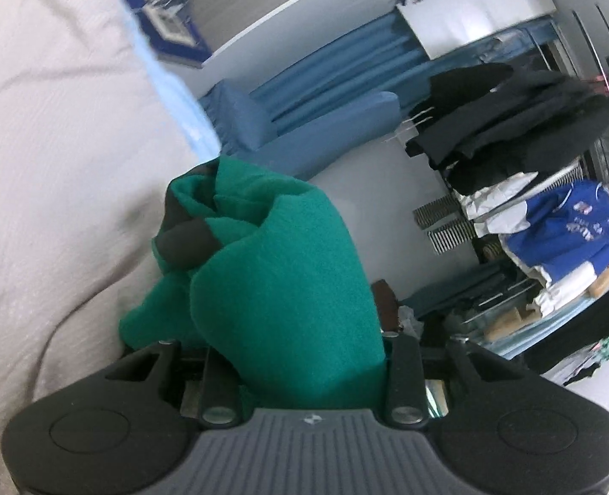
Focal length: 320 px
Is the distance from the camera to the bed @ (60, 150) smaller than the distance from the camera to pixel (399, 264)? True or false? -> true
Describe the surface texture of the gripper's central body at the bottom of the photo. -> Ridged with parallel vertical grooves
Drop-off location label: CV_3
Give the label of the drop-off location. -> CV_3
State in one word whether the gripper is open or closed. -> Open
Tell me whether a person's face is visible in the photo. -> No, there is no person's face visible in the photo.
